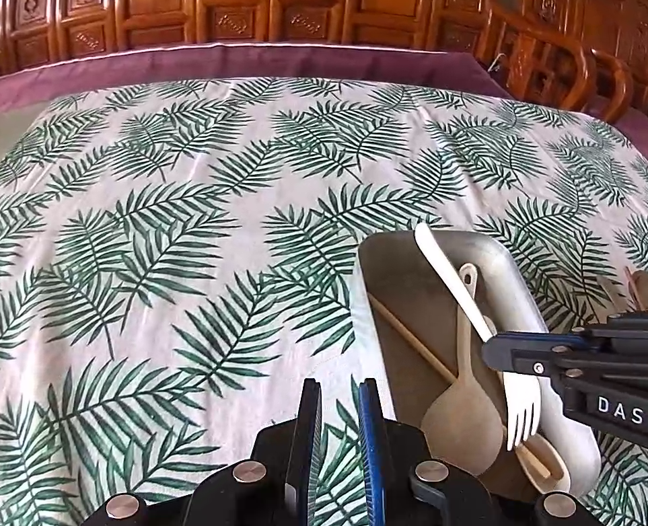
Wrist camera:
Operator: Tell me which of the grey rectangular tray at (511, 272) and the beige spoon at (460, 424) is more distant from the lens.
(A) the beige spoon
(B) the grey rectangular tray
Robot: (B)
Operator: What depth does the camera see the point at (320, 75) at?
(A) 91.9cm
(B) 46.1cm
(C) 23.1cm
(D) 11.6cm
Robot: (A)
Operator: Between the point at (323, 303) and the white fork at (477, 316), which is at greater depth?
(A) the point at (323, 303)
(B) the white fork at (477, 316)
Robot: (A)
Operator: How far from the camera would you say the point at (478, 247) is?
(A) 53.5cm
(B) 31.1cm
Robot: (B)
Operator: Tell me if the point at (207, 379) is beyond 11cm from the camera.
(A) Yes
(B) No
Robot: (A)
